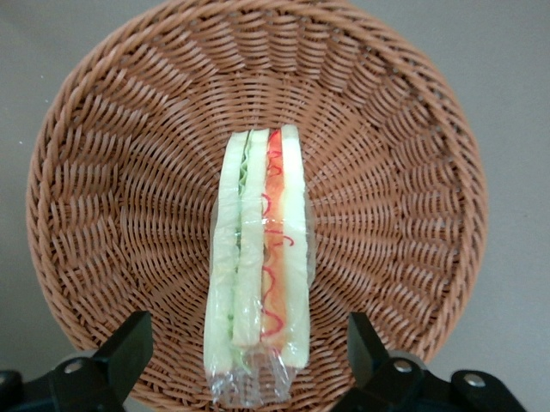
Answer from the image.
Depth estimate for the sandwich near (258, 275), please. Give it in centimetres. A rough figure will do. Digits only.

16

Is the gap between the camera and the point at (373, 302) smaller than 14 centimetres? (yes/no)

No.

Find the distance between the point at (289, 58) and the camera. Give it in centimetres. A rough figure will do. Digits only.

22

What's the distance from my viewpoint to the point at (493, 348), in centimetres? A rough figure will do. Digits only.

29

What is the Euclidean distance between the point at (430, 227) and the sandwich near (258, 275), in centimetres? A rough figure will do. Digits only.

14

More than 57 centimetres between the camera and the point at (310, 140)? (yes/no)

No.

